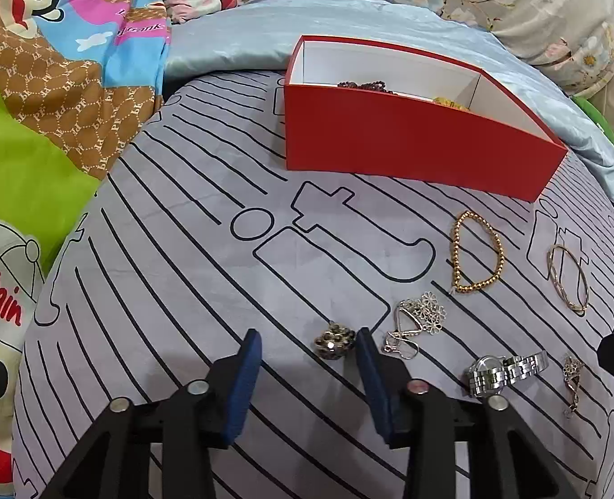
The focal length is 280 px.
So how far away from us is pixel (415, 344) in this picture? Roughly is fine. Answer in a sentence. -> Pixel (415, 344) has a depth from the camera of 12cm.
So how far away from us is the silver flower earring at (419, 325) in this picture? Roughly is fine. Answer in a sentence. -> The silver flower earring at (419, 325) has a depth from the camera of 13cm.
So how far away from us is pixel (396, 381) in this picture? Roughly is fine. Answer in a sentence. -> Pixel (396, 381) has a depth from the camera of 8cm.
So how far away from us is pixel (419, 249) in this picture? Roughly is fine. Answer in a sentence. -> Pixel (419, 249) has a depth from the camera of 15cm.
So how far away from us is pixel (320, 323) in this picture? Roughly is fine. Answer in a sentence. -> Pixel (320, 323) has a depth from the camera of 13cm.
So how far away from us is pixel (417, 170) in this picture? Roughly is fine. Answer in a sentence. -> Pixel (417, 170) has a depth from the camera of 18cm.
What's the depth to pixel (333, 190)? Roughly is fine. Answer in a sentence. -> The camera sees pixel (333, 190) at a depth of 18cm.
